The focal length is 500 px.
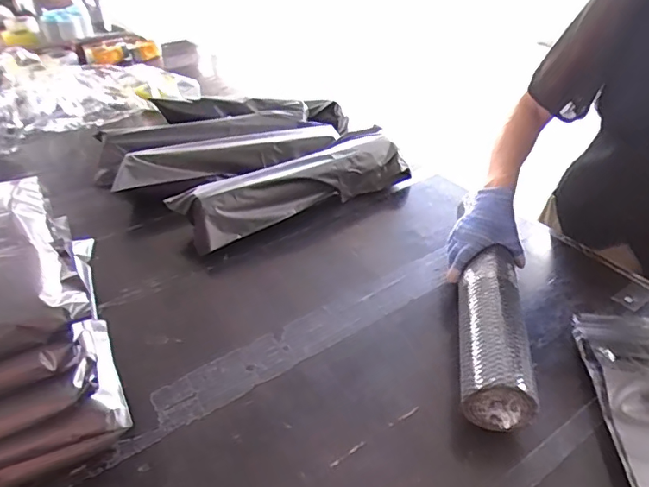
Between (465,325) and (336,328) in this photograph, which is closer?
(465,325)

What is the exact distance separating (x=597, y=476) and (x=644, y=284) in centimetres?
44.5

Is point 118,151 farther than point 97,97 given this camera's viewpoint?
No

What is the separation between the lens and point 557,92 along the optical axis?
3.132 feet

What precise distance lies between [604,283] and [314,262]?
0.57 meters

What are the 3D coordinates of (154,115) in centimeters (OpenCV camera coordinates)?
(-52.2, -39.5, 154.4)

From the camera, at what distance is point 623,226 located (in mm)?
979

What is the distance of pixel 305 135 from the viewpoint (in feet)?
4.21

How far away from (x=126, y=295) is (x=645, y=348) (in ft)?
2.91

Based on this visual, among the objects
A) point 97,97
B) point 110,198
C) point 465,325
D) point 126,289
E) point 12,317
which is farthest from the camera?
point 97,97

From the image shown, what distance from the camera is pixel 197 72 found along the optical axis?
214.5 centimetres

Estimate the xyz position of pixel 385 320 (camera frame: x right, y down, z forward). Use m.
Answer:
(0.106, 0.135, 0.876)

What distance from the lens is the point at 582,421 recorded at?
27.59 inches

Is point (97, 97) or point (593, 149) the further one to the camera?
point (97, 97)

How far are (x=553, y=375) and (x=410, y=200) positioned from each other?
55.0 cm

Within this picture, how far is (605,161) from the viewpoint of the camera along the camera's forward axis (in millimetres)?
969

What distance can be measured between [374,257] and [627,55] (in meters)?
0.57

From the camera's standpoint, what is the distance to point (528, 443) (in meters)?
0.67

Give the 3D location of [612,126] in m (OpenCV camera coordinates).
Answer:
(0.538, -0.218, 0.937)

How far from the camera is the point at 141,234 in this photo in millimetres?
1141

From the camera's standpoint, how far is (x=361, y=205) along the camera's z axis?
118.4cm

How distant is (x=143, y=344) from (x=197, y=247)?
0.23 m

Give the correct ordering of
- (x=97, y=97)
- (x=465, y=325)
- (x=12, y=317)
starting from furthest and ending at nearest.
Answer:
(x=97, y=97) > (x=465, y=325) > (x=12, y=317)
